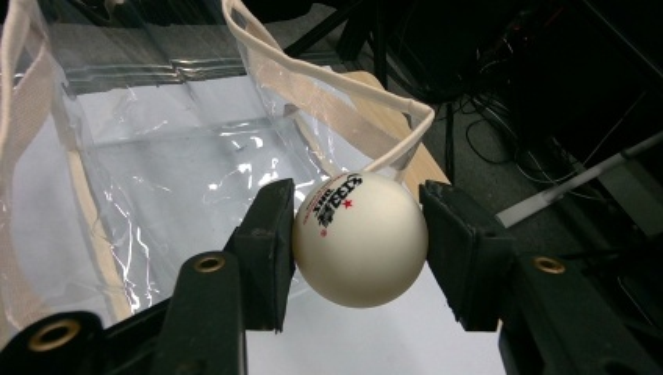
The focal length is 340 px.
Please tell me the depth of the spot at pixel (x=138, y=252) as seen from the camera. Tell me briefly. I'd say 12 inches.
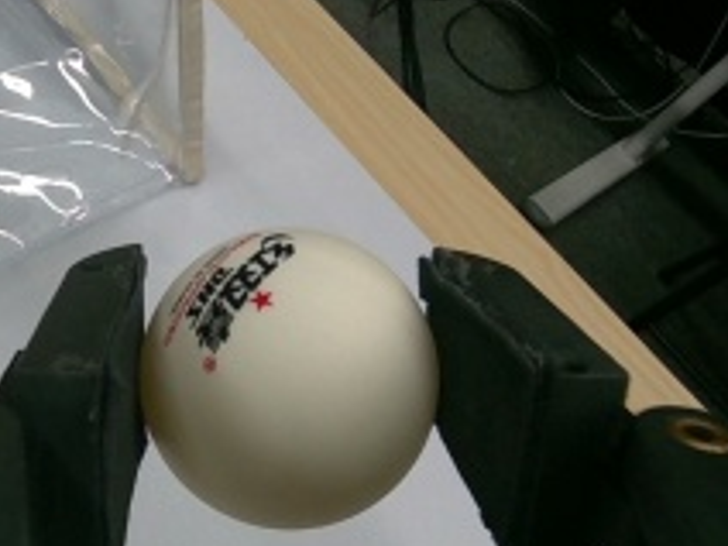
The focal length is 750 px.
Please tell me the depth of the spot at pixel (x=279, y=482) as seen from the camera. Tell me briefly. I'd say 3 inches.
